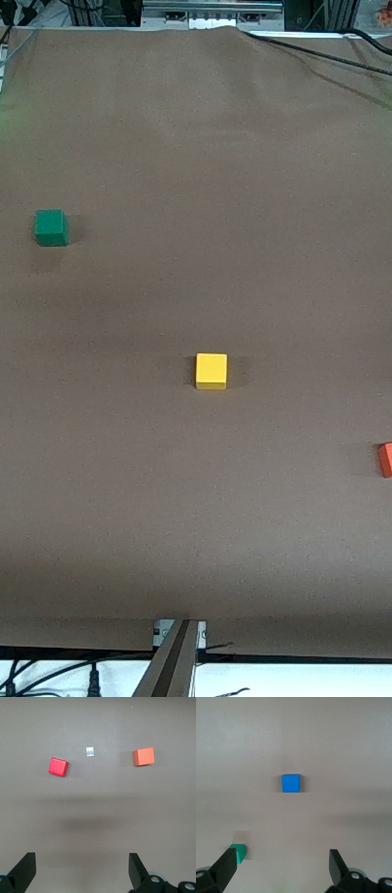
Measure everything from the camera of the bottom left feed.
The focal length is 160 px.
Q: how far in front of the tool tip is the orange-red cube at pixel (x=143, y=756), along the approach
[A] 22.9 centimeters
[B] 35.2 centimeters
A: [B]
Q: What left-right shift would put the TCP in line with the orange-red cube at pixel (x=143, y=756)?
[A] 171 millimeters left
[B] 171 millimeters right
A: [B]
